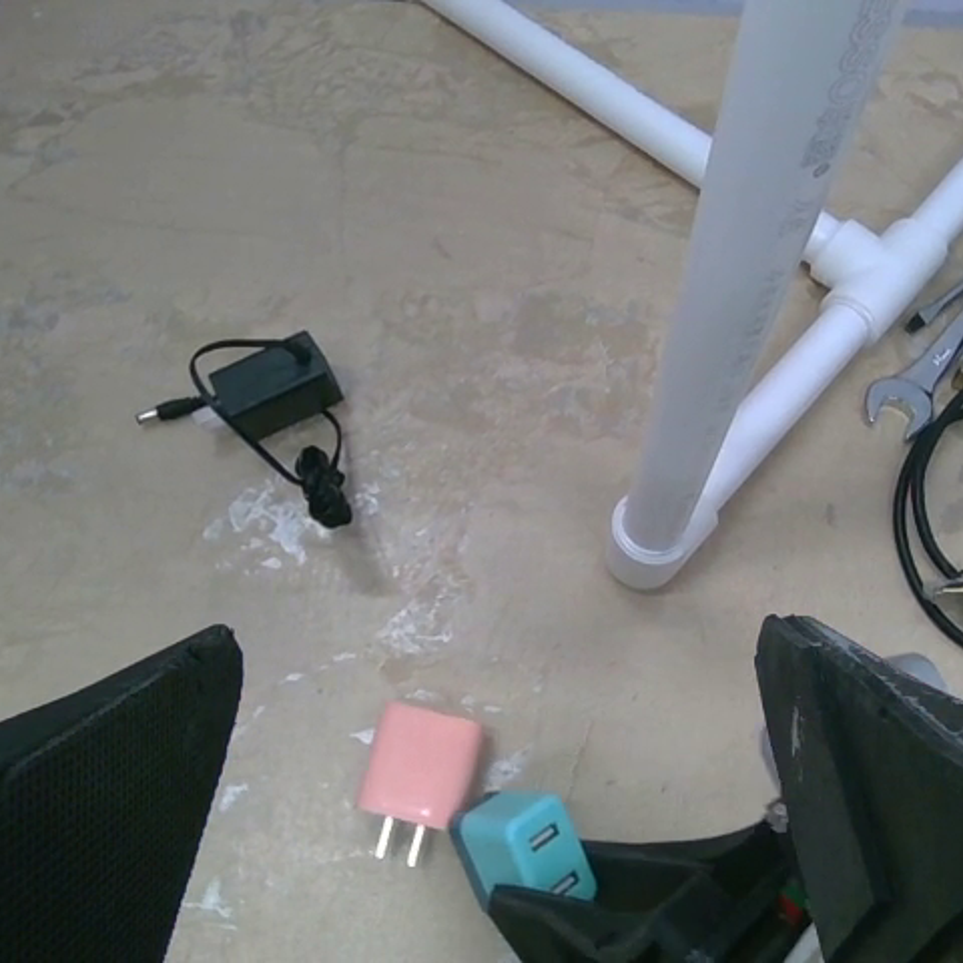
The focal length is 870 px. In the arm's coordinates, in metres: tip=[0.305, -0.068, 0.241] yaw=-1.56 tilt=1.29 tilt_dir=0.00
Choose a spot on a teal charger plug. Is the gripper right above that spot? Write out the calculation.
Teal charger plug: pixel (512, 833)
Where the gripper would land: (524, 785)
Gap right in the image ≈ -0.003 m
Gap up in the image ≈ -0.022 m
Image right, in the arm's axes = (cos(yaw), sin(yaw)) = (cos(-1.56), sin(-1.56)) = (0.011, -1.000)
Image up, in the arm's axes = (-sin(yaw), cos(yaw)) = (1.000, 0.011)
Move = gap right × image right + gap up × image up = -0.003 × (0.011, -1.000) + (-0.022) × (1.000, 0.011) = (-0.022, 0.003) m
New position = tip + move = (0.305, -0.068) + (-0.022, 0.003) = (0.283, -0.065) m
Length of the move = √((-0.022)² + 0.003²) = 0.022 m
Lined up (within 0.02 m)? 0.022 ≥ 0.02, so no
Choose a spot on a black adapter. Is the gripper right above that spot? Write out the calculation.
Black adapter: pixel (271, 390)
Where the gripper would land: (524, 785)
Gap right in the image ≈ -0.112 m
Gap up in the image ≈ 0.159 m
Image right, in the arm's axes = (cos(yaw), sin(yaw)) = (cos(-1.56), sin(-1.56)) = (0.011, -1.000)
Image up, in the arm's axes = (-sin(yaw), cos(yaw)) = (1.000, 0.011)
Move = gap right × image right + gap up × image up = -0.112 × (0.011, -1.000) + 0.159 × (1.000, 0.011) = (0.158, 0.114) m
New position = tip + move = (0.305, -0.068) + (0.158, 0.114) = (0.463, 0.046) m
Length of the move = √(0.158² + 0.114²) = 0.195 m
Lined up (within 0.02 m)? 0.195 ≥ 0.02, so no
